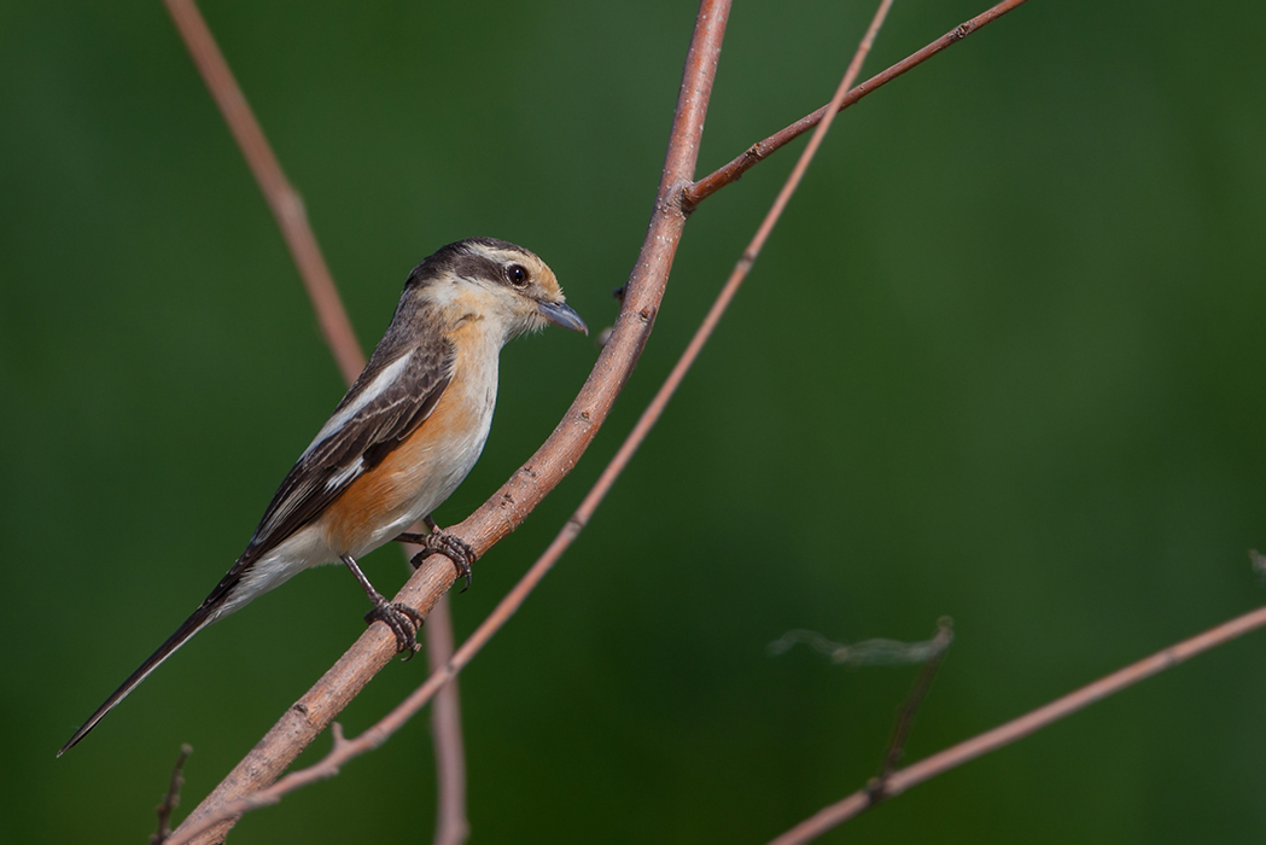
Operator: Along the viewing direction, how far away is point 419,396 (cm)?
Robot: ~39.1 centimetres
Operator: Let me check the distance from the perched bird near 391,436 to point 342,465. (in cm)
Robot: ~1.4 centimetres
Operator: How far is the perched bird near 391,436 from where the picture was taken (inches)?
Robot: ~15.4 inches
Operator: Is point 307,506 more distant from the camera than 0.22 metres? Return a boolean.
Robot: true
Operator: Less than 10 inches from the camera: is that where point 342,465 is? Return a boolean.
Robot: false
